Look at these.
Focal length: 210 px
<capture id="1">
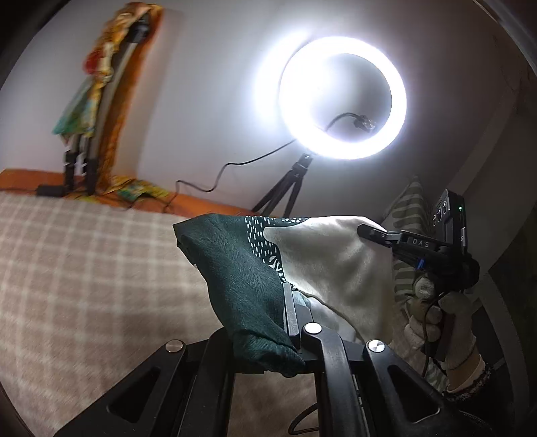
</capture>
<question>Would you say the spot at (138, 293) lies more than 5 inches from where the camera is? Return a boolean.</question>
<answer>true</answer>
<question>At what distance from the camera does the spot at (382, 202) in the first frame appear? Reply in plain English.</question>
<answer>It's 28.4 inches away.</answer>
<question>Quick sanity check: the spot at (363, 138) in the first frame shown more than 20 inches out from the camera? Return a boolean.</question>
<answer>false</answer>
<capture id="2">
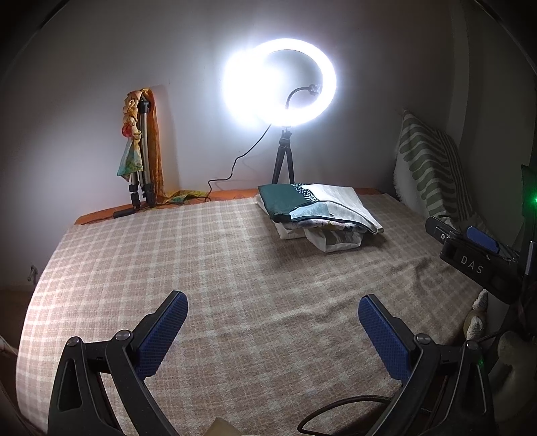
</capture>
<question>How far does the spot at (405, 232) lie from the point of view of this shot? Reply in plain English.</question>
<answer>20.3 inches or so.</answer>
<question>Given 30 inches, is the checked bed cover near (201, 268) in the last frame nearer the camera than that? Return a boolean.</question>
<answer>true</answer>
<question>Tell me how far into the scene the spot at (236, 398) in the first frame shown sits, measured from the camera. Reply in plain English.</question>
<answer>7.4 inches from the camera.</answer>
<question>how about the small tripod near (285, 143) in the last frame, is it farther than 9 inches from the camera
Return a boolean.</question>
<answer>true</answer>
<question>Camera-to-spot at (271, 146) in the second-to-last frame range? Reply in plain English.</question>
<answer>Looks like 15.6 inches.</answer>
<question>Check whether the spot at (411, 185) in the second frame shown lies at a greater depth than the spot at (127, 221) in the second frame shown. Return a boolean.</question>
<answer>true</answer>
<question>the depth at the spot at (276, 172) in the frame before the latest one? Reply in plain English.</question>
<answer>17.6 inches, roughly.</answer>
